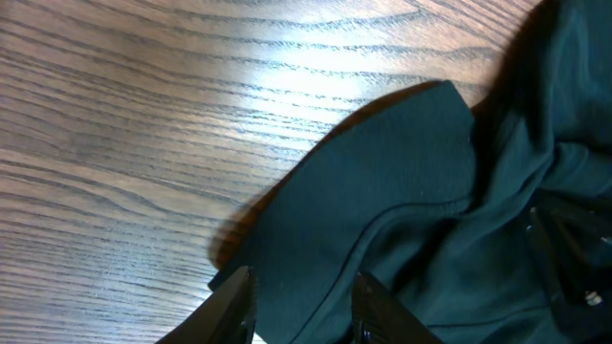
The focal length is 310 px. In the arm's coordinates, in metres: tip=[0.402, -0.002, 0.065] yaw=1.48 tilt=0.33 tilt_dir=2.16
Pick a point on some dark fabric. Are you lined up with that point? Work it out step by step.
Dark fabric: at (396, 206)
Where the gripper would land: (271, 206)
Gap right in the image: about 0.070 m
Gap up in the image: about -0.006 m
Image right, in the arm's axes = (cos(yaw), sin(yaw)) = (cos(1.48), sin(1.48)) = (0.091, 0.996)
Image up, in the arm's axes = (-sin(yaw), cos(yaw)) = (-0.996, 0.091)
Move = gap right * image right + gap up * image up = 0.070 * (0.091, 0.996) + (-0.006) * (-0.996, 0.091) = (0.012, 0.069) m
Goal = tip + move = (0.402, -0.002) + (0.012, 0.069) = (0.414, 0.067) m
Distance to move = sqrt(0.012^2 + 0.069^2) = 0.070 m
Lined up (within 0.02 m)? 0.070 >= 0.02, so no
